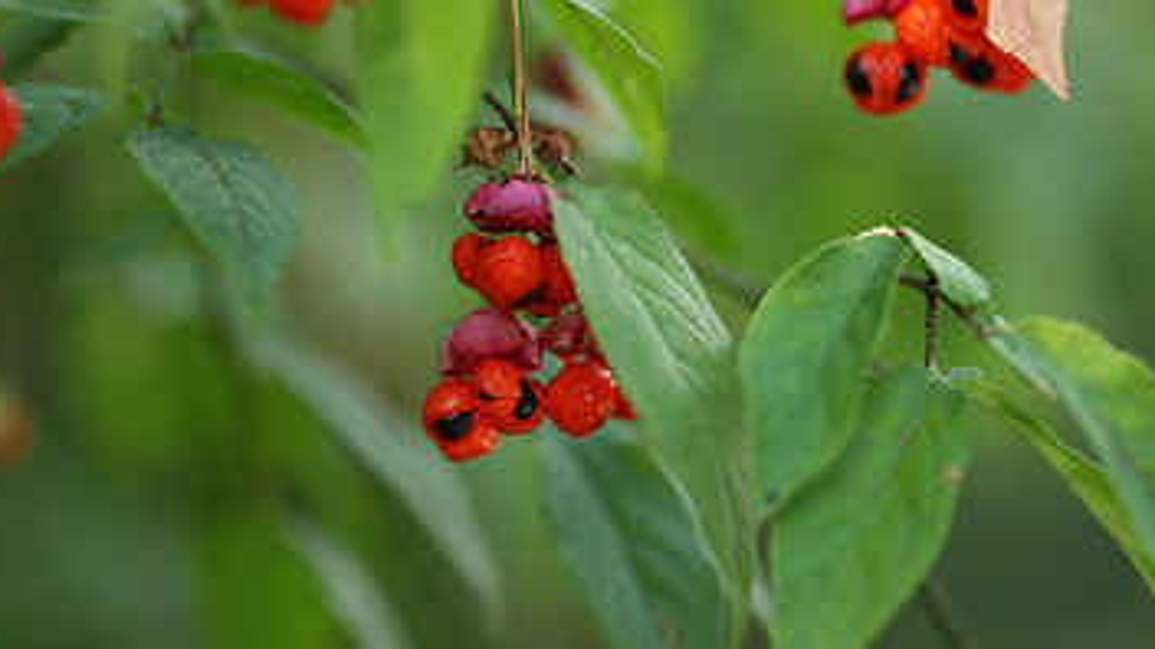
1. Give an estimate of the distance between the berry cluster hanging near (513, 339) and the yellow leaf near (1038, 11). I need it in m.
0.061
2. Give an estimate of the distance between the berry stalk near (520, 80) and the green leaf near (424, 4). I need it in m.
0.029
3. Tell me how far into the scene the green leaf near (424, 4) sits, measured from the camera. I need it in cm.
22.0
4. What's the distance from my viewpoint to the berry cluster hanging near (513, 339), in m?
0.260
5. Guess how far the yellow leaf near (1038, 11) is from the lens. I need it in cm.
26.0
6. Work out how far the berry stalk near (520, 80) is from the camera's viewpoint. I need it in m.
0.248
